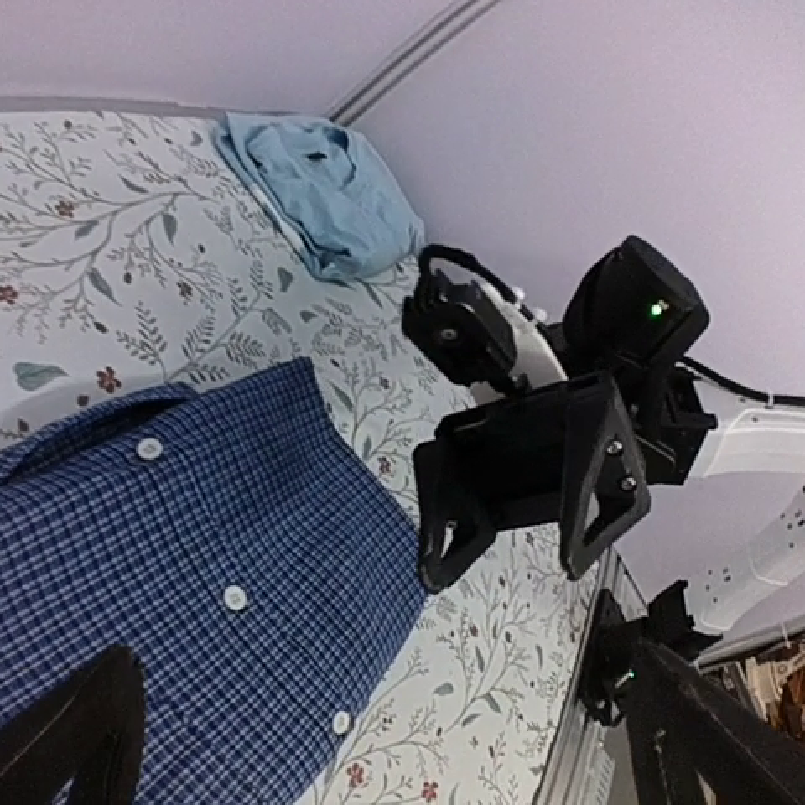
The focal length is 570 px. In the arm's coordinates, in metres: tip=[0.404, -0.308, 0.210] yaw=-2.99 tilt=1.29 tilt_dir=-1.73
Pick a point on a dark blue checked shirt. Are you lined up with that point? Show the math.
Dark blue checked shirt: at (208, 532)
Going straight down, the gripper lands at: (51, 713)
Gap right in the image ≈ 0.046 m
Gap up in the image ≈ 0.104 m
Image right, in the arm's axes = (cos(yaw), sin(yaw)) = (cos(-2.99), sin(-2.99)) = (-0.989, -0.151)
Image up, in the arm's axes = (-sin(yaw), cos(yaw)) = (0.151, -0.989)
Move = gap right * image right + gap up * image up = 0.046 * (-0.989, -0.151) + 0.104 * (0.151, -0.989) = (-0.030, -0.110) m
New position = tip + move = (0.404, -0.308) + (-0.030, -0.110) = (0.374, -0.418) m
Length of the move = sqrt((-0.030)^2 + (-0.110)^2) = 0.114 m
Lined up (within 0.02 m)? 0.114 >= 0.02, so no
